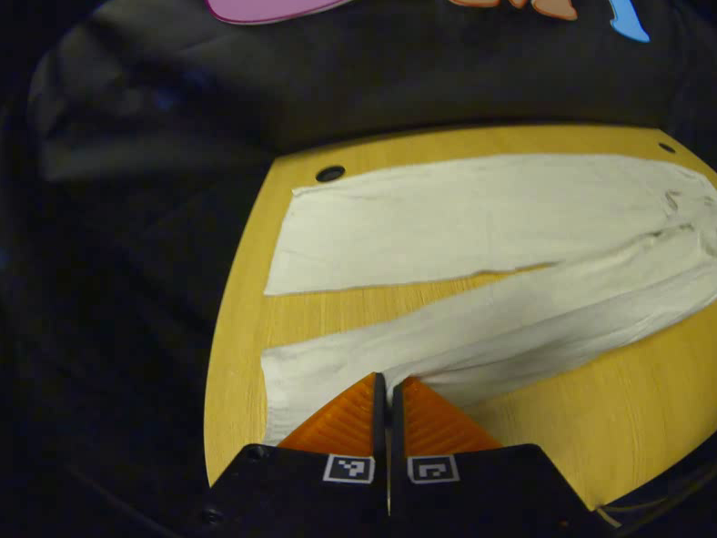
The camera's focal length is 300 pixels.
Pick the farther one: pixel [375, 277] or pixel [565, 86].
Answer: Pixel [565, 86].
From where this photo was taken, how far away is pixel [331, 227]? Round it.
Answer: Approximately 41 cm.
Pixel [255, 449] is how far from the camera? Round it.
Answer: Approximately 7 cm.
Pick the nearer of pixel [163, 261] and pixel [185, 122].
Answer: Pixel [185, 122].
Could you estimate how far pixel [408, 114] is from the camera? Round it.
Answer: Approximately 51 cm.
Now find how far pixel [255, 449] is from pixel [375, 277]. Round it.
Answer: Approximately 27 cm.
How far apart are pixel [565, 86] and pixel [331, 227] in real space, point to point? Round it.
Answer: Approximately 62 cm.
Pixel [408, 114] to pixel [163, 261], how far? Round it.
Answer: Approximately 70 cm.
